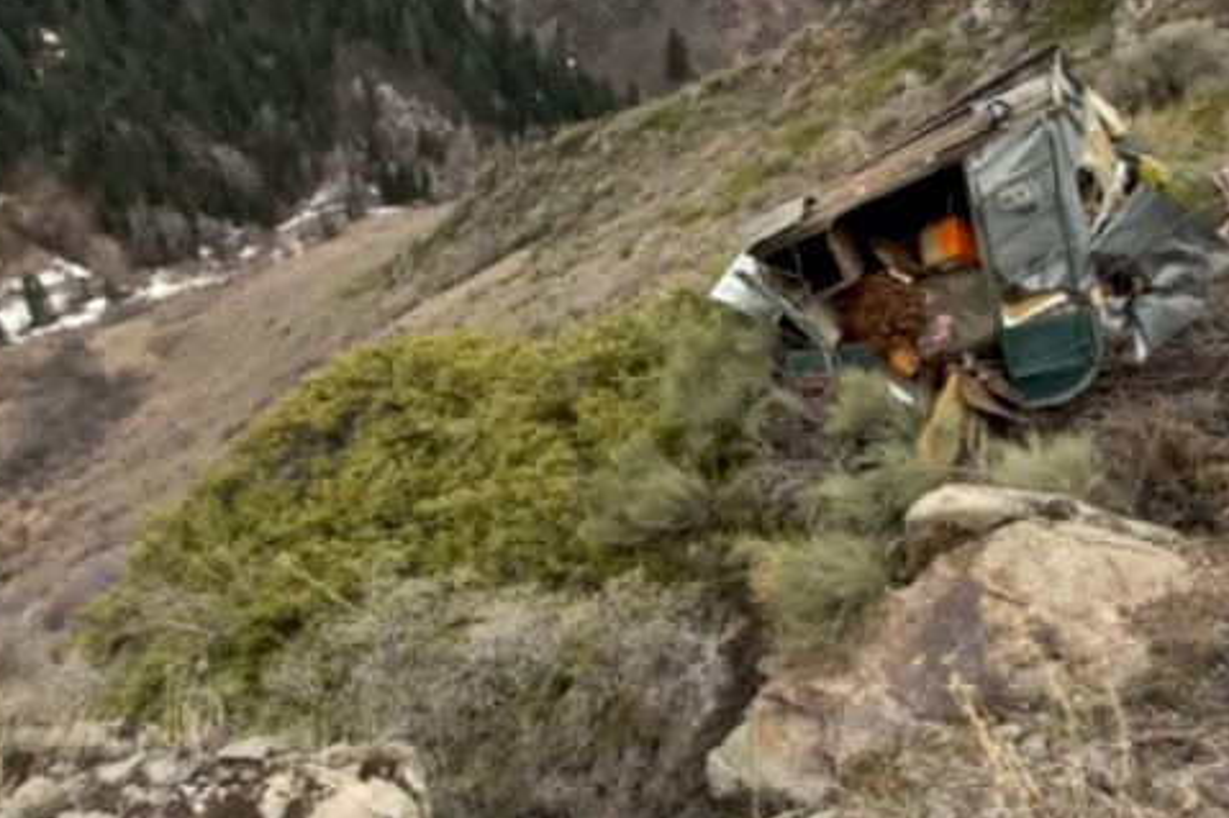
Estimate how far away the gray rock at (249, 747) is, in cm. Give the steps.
Edge pixels: (219, 749), (281, 749)
Actual size ≈ 22.7 cm
Size in the image = 281 − 219 = 62 px
Focal length ≈ 1180 px
Depth = focal length × actual size ÷ size in the image = 1180 × 22.7 ÷ 62 = 432.0 cm
